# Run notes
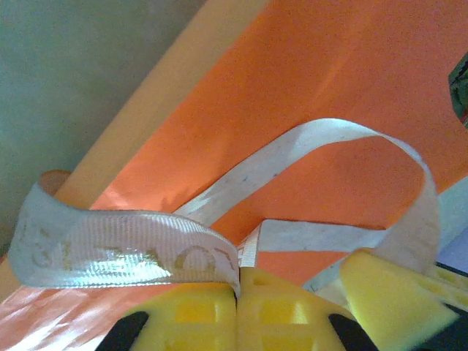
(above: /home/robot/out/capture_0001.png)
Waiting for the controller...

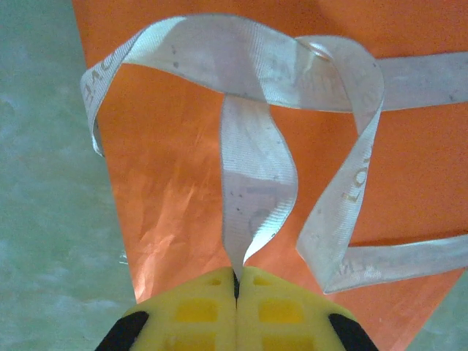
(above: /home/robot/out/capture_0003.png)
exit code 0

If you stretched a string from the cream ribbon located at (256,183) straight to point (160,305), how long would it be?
2.4 inches
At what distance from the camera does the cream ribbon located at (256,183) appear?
4.5 inches
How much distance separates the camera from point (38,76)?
5.5 inches
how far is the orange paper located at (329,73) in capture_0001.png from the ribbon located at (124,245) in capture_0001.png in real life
3.9 inches
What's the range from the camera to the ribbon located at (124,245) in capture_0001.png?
2.7 inches
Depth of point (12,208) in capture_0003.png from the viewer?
6.1 inches
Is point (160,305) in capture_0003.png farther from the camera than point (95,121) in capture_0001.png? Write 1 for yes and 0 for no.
0
